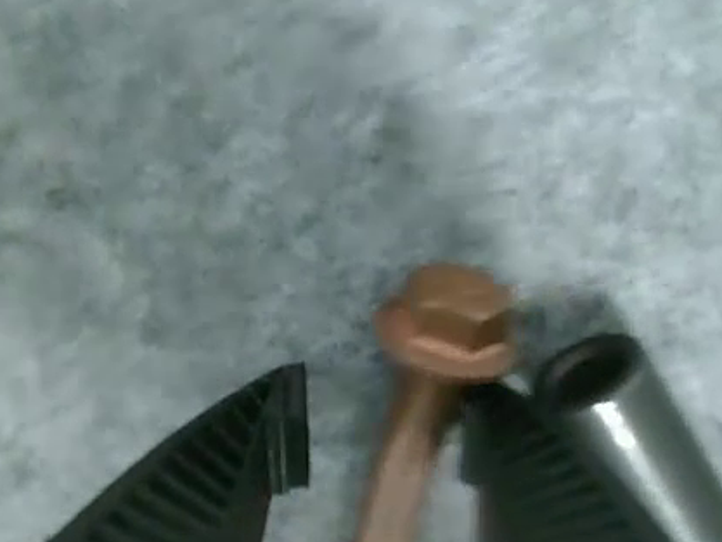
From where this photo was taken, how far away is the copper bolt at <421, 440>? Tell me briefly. The camera is 12.0 cm from the copper bolt at <421, 440>.
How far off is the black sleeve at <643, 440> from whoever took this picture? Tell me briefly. I'd say 10.8 cm.
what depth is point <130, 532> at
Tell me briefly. Roughly 9.1 cm.
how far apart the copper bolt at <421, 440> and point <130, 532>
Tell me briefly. I'd say 4.7 cm.
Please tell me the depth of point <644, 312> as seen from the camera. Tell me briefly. It's about 11.8 cm away.
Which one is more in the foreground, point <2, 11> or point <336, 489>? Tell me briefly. Point <2, 11>, I think.
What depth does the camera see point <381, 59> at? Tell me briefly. It's roughly 10.7 cm from the lens.
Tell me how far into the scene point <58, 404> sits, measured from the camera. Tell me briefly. 12.7 cm.
